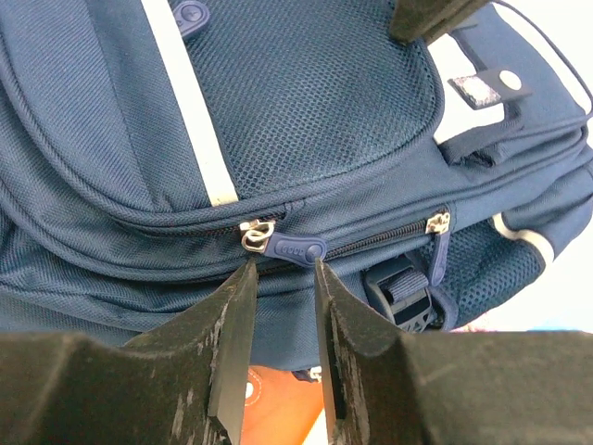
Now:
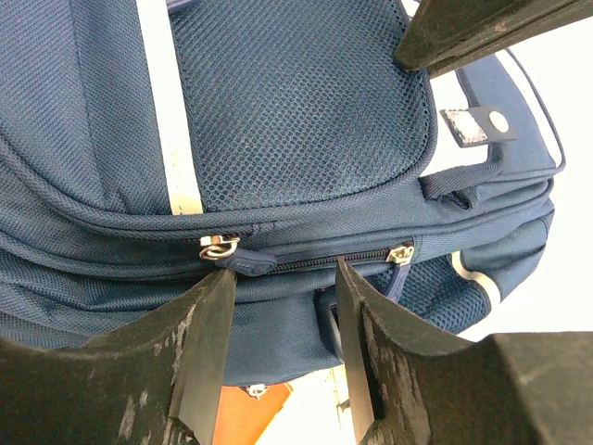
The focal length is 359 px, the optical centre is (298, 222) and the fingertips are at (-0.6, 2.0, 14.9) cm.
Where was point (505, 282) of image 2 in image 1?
[556, 235]
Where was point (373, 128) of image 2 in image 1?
[381, 100]
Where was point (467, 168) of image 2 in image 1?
[484, 128]
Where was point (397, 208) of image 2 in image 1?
[423, 176]
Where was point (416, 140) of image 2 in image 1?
[424, 103]
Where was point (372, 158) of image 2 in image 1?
[384, 126]
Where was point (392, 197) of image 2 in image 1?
[414, 166]
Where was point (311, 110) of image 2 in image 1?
[321, 96]
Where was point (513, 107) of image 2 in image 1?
[526, 63]
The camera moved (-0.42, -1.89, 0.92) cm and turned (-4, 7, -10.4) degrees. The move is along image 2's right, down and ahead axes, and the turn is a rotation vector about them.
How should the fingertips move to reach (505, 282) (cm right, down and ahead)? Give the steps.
Same point in image 1: (556, 235)
Lens distortion: small
With the camera's turn undone = (556, 235) rotated by (4, -7, 10.4) degrees = (490, 249)
Shift in y = 249 − 282 = -33 px
Pixels from centre = 249 − 222 = 27 px
Depth = (focal length × move down − pixels from centre × move ahead) / shift = (359 × (-1.89) − 27 × 0.92) / (-33) = (-678.51 − 24.84) / (-33) = -703.35 / (-33) = 21.3 cm
Right of the camera ≈ 12.5 cm
Down from the camera ≈ 3.6 cm
Offset = (right, down, depth) − fingertips = (12.5, 3.6, 21.3) − (-0.6, 2.0, 14.9) = (13.1, 1.6, 6.4) cm
Would closing now pinch that exact spot? no
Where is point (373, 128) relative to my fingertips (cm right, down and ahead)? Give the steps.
Same point in image 1: (381, 100)
Lens distortion: small
With the camera's turn undone = (381, 100) rotated by (4, -7, 10.4) degrees = (360, 88)
Shift in y = 88 − 128 = -40 px
Pixels from centre = 88 − 222 = -134 px
Depth = (focal length × move down − pixels from centre × move ahead) / shift = (359 × (-1.89) − (-134) × 0.92) / (-40) = (-678.51 − (-123.28)) / (-40) = -555.23 / (-40) = 13.9 cm
Right of the camera = (x − centre x) × depth / focal length = (373 − 298) × 13.9 / 359 = 2.9 cm
Down from the camera = (y − centre y) × depth / focal length = (128 − 222) × 13.9 / 359 = -3.6 cm
Offset = (right, down, depth) − fingertips = (2.9, -3.6, 13.9) − (-0.6, 2.0, 14.9) = (3.5, -5.6, -1.0) cm
Would closing now pinch that exact spot? no
